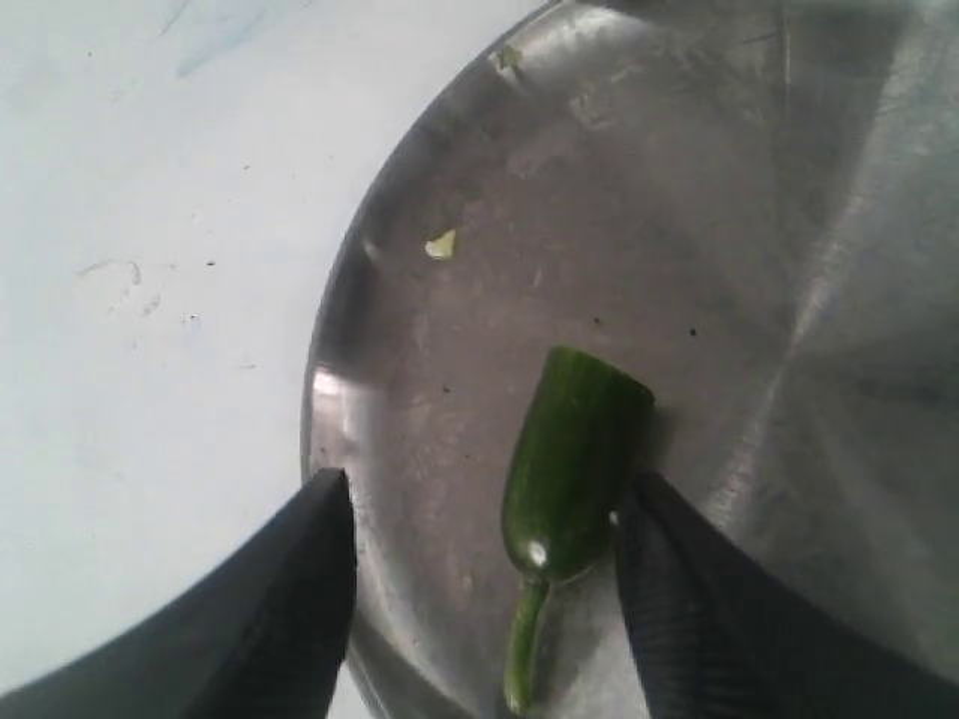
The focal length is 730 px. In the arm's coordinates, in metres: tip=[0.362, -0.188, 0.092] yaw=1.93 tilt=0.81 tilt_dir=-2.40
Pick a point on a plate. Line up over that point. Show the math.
Plate: pixel (697, 193)
Where the gripper would land: (571, 550)
Error right in the image ≈ 0.035 m
Error up in the image ≈ 0.096 m
Image right, in the arm's axes = (cos(yaw), sin(yaw)) = (cos(1.93), sin(1.93)) = (-0.352, 0.936)
Image up, in the arm's axes = (-sin(yaw), cos(yaw)) = (-0.936, -0.352)
Move = error right × image right + error up × image up = 0.035 × (-0.352, 0.936) + 0.096 × (-0.936, -0.352) = (-0.102, -0.001) m
New position = tip + move = (0.362, -0.188) + (-0.102, -0.001) = (0.260, -0.189) m
Distance to move = √((-0.102)² + (-0.001)²) = 0.102 m
Lined up already (within 0.02 m)? 0.102 ≥ 0.02, so no
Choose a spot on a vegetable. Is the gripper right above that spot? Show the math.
Vegetable: pixel (588, 412)
Where the gripper would land: (571, 550)
Error right in the image ≈ 0.006 m
Error up in the image ≈ 0.030 m
Image right, in the arm's axes = (cos(yaw), sin(yaw)) = (cos(1.93), sin(1.93)) = (-0.352, 0.936)
Image up, in the arm's axes = (-sin(yaw), cos(yaw)) = (-0.936, -0.352)
Move = error right × image right + error up × image up = 0.006 × (-0.352, 0.936) + 0.030 × (-0.936, -0.352) = (-0.030, -0.005) m
New position = tip + move = (0.362, -0.188) + (-0.030, -0.005) = (0.332, -0.193) m
Distance to move = √((-0.030)² + (-0.005)²) = 0.030 m
Lined up (within 0.02 m)? 0.030 ≥ 0.02, so no
